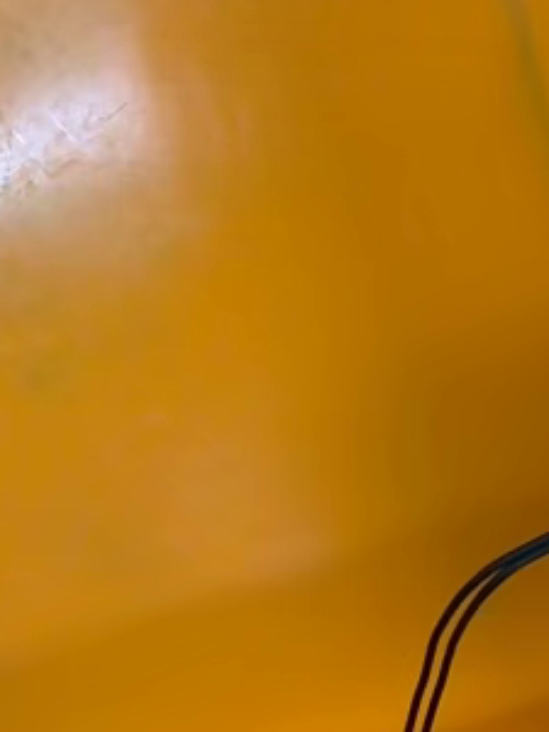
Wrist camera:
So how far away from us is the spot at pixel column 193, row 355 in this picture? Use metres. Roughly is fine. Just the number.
0.20
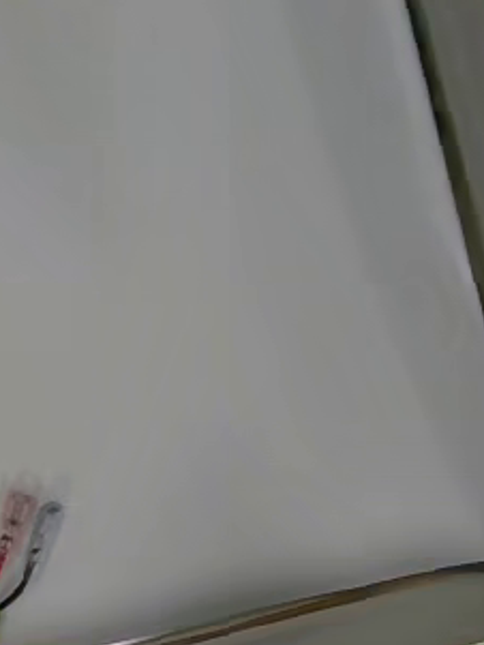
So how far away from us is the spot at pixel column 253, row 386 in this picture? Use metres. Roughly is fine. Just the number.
0.22
